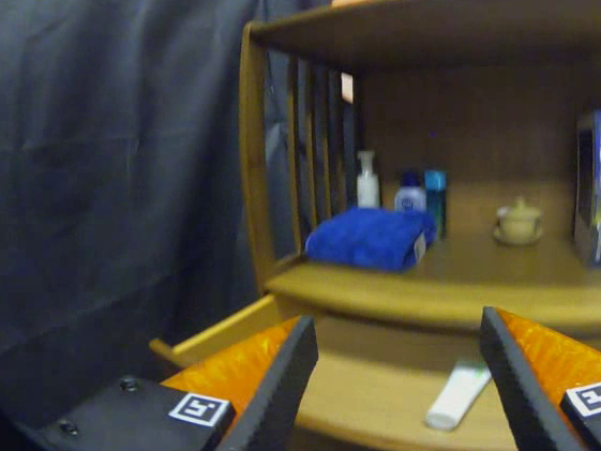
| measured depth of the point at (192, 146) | 874 mm. |
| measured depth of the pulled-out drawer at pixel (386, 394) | 369 mm. |
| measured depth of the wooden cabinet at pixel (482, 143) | 594 mm. |
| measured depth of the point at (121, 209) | 729 mm. |
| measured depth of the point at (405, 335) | 480 mm. |
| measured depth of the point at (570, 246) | 459 mm. |
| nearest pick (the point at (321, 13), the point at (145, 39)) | The point at (321, 13). |
